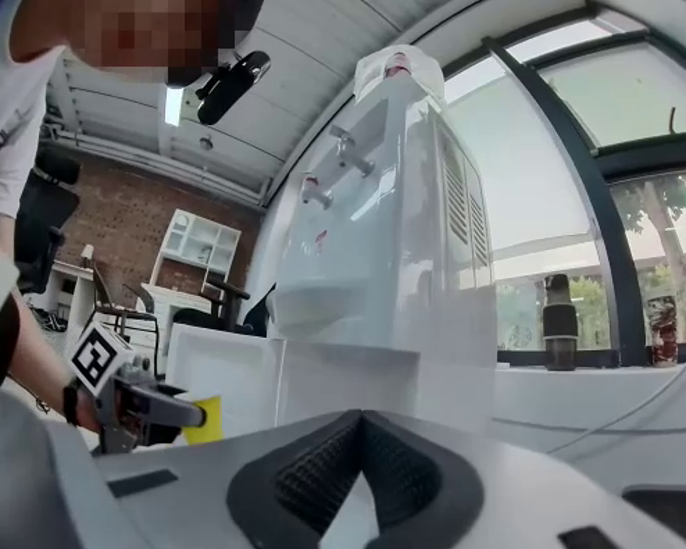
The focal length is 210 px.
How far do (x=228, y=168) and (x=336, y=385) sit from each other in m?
3.981

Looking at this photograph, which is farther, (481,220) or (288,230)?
(288,230)

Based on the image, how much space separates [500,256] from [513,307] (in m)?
0.326

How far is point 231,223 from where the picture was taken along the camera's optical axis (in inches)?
129.69

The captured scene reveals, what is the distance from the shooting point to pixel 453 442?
0.059m

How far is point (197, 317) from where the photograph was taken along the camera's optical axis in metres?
0.996

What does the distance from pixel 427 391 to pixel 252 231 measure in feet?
12.384

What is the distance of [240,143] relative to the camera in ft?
8.933

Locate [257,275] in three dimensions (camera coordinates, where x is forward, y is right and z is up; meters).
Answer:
(2.490, -1.034, -0.003)

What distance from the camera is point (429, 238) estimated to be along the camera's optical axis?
19.0 cm

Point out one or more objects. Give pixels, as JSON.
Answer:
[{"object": "cup", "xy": [211, 423]}]

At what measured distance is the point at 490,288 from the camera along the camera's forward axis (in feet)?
0.944

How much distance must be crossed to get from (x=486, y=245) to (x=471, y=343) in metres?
0.198

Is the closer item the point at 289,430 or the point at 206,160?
the point at 289,430

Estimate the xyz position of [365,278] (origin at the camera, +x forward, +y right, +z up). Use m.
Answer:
(0.172, 0.019, -0.003)

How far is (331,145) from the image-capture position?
381mm

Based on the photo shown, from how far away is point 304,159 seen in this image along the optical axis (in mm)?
2604

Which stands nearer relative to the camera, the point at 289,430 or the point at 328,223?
the point at 289,430
